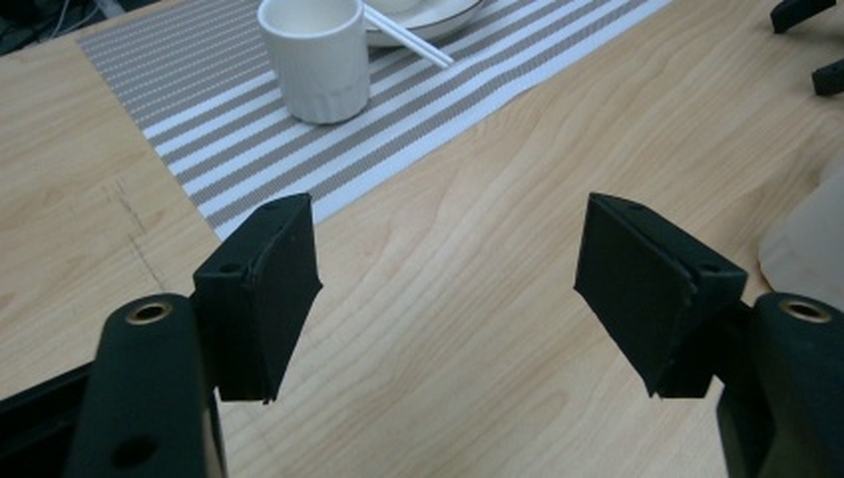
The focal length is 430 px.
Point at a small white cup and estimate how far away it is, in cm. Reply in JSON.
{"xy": [323, 78], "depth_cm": 26.7}
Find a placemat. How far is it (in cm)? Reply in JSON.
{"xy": [180, 60], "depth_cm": 34.7}
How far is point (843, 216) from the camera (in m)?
0.187
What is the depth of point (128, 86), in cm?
32.9
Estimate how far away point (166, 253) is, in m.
0.245
